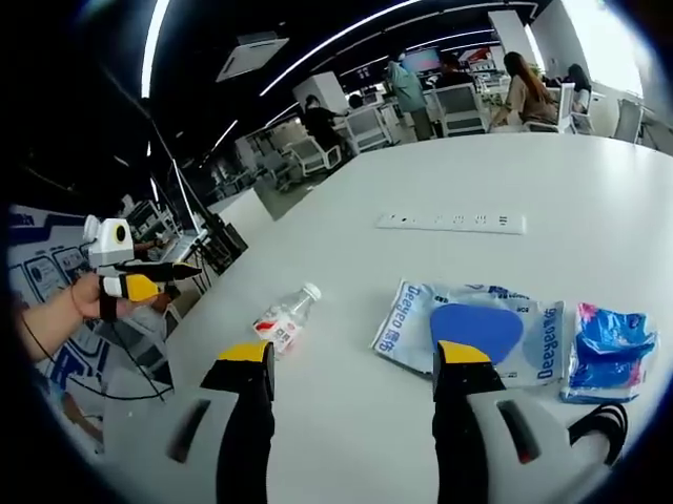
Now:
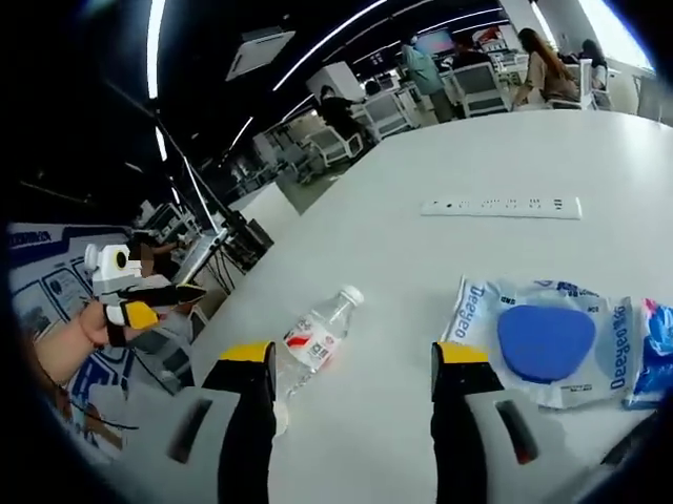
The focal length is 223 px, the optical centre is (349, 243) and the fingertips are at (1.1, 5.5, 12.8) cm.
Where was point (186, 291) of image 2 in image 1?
[181, 269]
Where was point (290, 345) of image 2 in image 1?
[259, 330]
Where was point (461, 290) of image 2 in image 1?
[399, 288]
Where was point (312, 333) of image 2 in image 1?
[277, 319]
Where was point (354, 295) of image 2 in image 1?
[313, 291]
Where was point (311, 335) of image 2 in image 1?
[276, 321]
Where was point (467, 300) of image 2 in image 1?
[404, 297]
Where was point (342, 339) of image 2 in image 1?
[302, 327]
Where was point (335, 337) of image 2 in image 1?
[296, 325]
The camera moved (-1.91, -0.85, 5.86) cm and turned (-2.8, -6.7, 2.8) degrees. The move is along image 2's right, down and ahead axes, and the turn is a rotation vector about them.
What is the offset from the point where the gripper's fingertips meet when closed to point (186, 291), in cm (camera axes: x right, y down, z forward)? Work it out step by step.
Same point in image 1: (181, 269)
Lens distortion: too large to triangulate
Depth ≈ 24.5 cm
Right of the camera ≈ -22.9 cm
Down from the camera ≈ 6.7 cm
From the fingertips = (right, down, depth) − fingertips = (-22.9, 6.7, 24.5) − (1.1, 5.5, 12.8) = (-24.0, 1.2, 11.7) cm
Would the fingertips close on that exact spot? no
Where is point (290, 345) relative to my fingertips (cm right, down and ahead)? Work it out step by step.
Same point in image 1: (259, 330)
Lens distortion: large, but it mostly cancels out here
Without the rotation = (259, 330) rotated by (2.8, 6.7, -2.8) degrees = (293, 318)
Shift in y = 318 − 345 = -27 px
Pixels from centre = 318 − 243 = 75 px
Depth = (focal length × move down − pixels from centre × move ahead) ÷ shift = (223 × (-0.85) − 75 × 5.86) ÷ (-27) = (-189.55 − 439.5) ÷ (-27) = -629.05 ÷ (-27) = 23.3 cm
Right of the camera ≈ -6.9 cm
Down from the camera ≈ 11.9 cm
From the fingertips = (right, down, depth) − fingertips = (-6.9, 11.9, 23.3) − (1.1, 5.5, 12.8) = (-8.0, 6.4, 10.5) cm
Would the fingertips close on that exact spot? no
